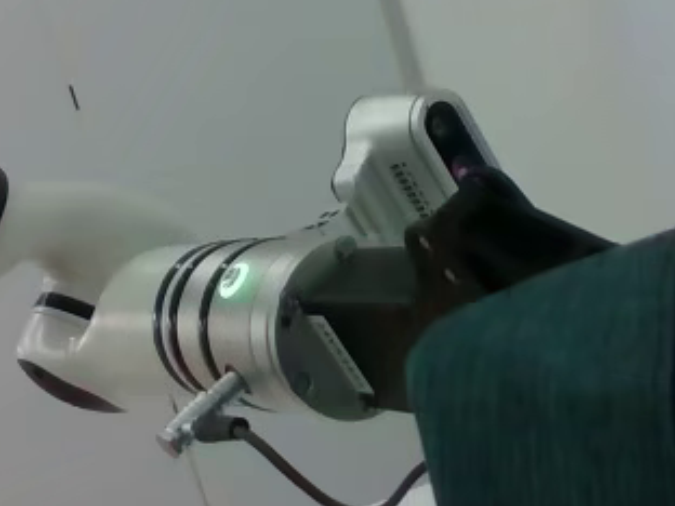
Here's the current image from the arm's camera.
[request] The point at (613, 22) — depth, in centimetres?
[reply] 105.5 centimetres
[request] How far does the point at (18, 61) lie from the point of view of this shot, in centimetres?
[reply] 149.2 centimetres
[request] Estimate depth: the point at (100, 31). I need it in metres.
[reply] 1.500 metres
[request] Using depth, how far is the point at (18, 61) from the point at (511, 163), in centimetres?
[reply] 57.1 centimetres
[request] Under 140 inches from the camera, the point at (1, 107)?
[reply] yes
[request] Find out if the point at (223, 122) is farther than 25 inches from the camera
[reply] yes
